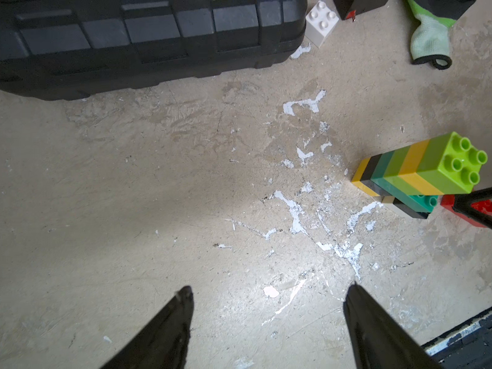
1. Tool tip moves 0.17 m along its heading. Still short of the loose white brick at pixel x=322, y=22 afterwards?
yep
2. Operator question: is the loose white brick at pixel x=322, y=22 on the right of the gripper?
yep
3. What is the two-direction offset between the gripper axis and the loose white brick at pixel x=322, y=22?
right by 0.057 m and up by 0.134 m
